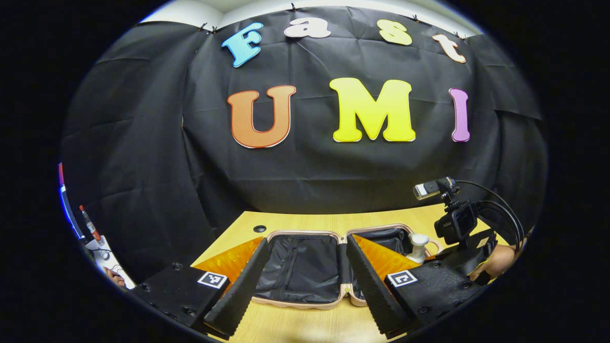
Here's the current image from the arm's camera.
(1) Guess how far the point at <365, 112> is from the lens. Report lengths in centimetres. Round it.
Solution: 54
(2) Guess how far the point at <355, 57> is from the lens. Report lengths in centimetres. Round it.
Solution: 49
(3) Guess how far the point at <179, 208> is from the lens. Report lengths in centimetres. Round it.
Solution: 54
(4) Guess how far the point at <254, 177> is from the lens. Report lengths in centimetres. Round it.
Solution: 66
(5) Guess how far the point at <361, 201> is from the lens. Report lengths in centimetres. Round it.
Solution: 64
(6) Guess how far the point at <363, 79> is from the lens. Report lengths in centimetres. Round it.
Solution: 51
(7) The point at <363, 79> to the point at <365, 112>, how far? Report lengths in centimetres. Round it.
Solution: 16
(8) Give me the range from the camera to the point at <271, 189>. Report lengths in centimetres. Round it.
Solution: 67
